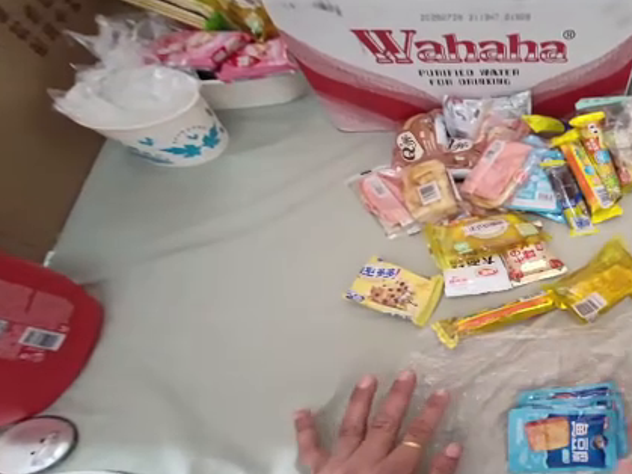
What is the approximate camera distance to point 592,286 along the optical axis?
374mm

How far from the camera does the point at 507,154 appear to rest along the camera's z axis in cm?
46.2

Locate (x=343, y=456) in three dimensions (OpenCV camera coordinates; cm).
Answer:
(1.2, 20.7, 35.8)

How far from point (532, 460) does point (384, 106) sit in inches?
19.29

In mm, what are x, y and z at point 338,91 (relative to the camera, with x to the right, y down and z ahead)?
(27, -199, 577)

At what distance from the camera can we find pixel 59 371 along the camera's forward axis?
1.726 ft

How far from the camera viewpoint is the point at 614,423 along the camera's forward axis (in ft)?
1.036

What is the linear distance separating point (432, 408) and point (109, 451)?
269 millimetres

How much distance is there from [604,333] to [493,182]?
0.225 meters

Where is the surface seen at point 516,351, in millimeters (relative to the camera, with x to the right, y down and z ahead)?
(156, 130, 389)

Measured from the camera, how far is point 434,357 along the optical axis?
420 millimetres

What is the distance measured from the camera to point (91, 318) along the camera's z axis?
0.555 metres

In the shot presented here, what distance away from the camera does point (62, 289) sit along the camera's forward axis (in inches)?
20.84

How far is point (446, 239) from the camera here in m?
0.458

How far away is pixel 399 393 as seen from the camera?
0.371 meters
